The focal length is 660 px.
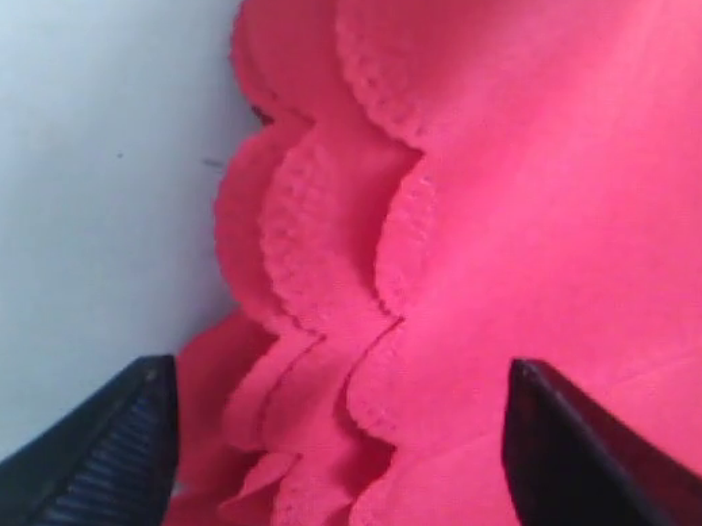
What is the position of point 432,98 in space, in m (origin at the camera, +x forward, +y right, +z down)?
(0.117, 0.014, -0.029)

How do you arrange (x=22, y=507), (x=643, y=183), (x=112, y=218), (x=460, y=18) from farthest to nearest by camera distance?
(x=643, y=183) → (x=112, y=218) → (x=460, y=18) → (x=22, y=507)

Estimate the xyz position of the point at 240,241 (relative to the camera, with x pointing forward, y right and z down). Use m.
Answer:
(0.115, -0.019, -0.004)

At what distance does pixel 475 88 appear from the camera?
0.118 metres

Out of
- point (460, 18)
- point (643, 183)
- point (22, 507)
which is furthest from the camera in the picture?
point (643, 183)

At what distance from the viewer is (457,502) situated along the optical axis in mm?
162

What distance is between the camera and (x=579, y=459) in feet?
0.298

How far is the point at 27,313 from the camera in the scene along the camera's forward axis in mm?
137

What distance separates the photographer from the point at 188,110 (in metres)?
0.131

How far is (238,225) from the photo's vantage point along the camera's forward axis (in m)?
0.115

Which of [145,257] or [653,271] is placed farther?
[653,271]

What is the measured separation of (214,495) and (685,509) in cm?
8.4

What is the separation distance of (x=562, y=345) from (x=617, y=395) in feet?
0.095

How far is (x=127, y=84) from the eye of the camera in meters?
0.126

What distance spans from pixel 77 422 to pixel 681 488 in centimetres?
7.6

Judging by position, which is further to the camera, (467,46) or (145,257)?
(145,257)

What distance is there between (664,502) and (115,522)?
68 mm

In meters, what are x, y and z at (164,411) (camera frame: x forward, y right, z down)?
(0.109, -0.030, 0.024)

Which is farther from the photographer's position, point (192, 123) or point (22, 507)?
point (192, 123)

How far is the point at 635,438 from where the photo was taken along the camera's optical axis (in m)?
0.092

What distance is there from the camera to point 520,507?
0.376 ft

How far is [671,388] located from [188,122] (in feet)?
0.505
